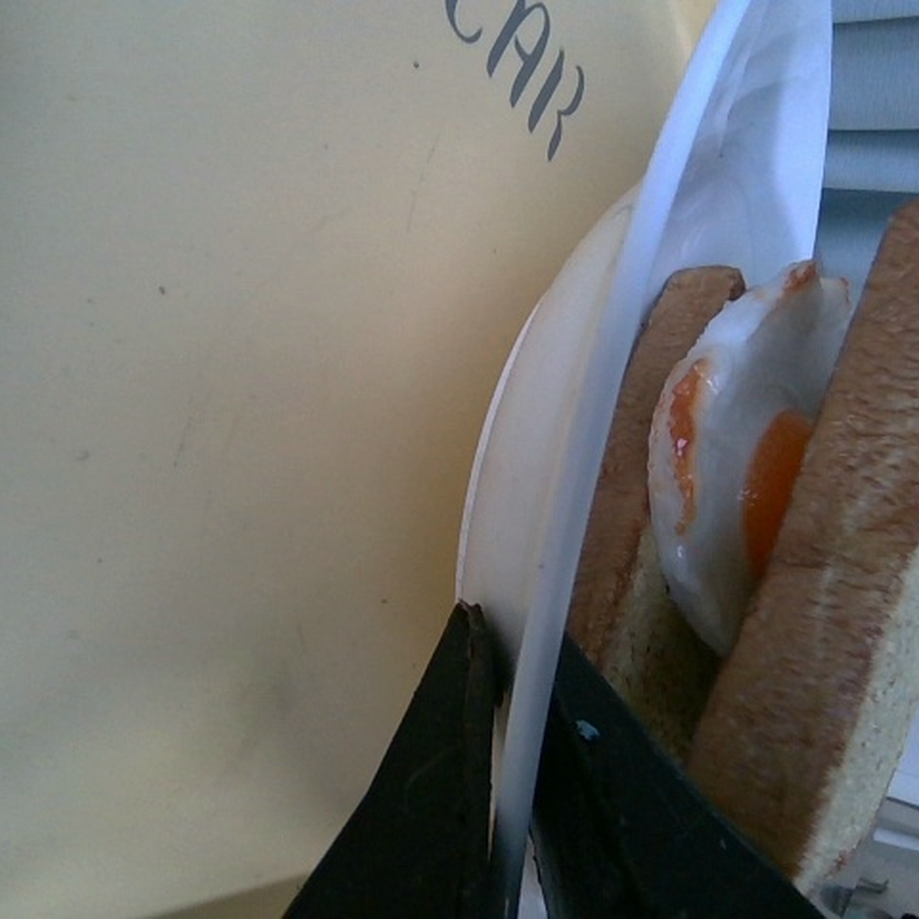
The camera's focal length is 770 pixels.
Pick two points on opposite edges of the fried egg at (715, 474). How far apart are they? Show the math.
Actual span ≈ 5.7 cm
Opposite edges: (674, 597), (783, 272)
Apparent span = √((783 − 674)² + (597 − 272)²) = 343 px
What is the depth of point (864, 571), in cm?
9.7
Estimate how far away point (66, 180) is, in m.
0.078
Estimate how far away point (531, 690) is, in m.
0.077
